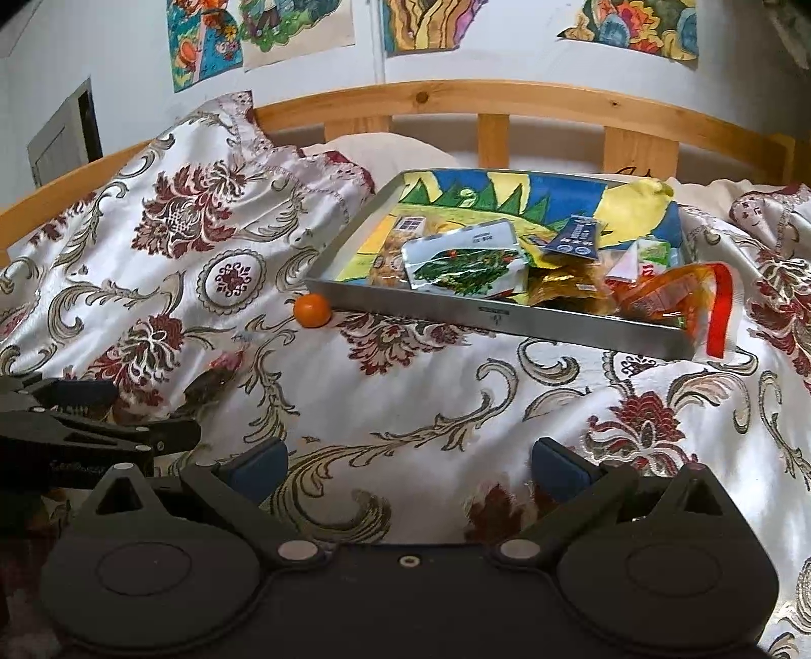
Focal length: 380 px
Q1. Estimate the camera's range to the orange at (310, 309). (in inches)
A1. 12.6

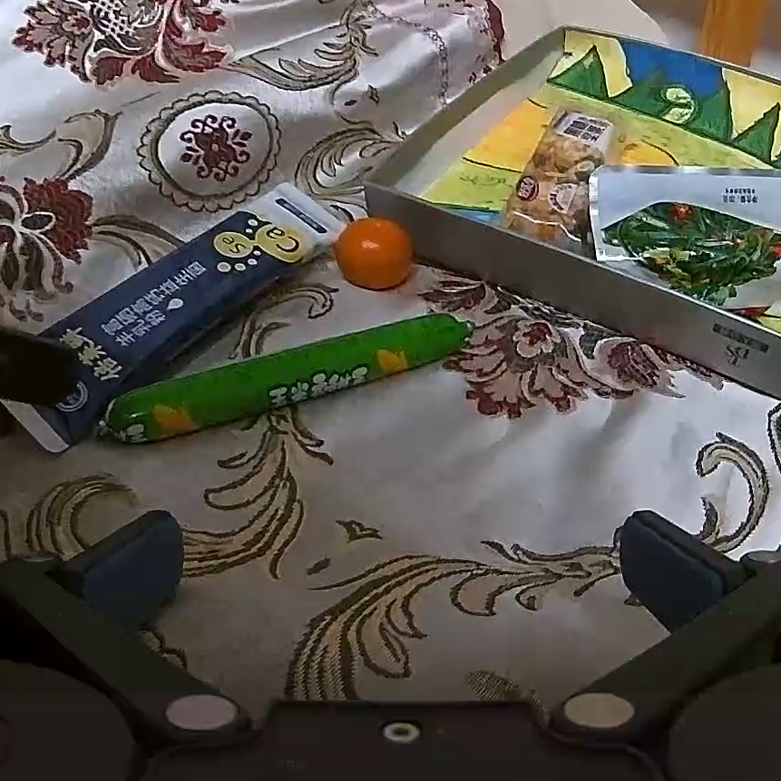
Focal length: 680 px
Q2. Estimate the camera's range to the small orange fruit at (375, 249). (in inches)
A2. 11.3

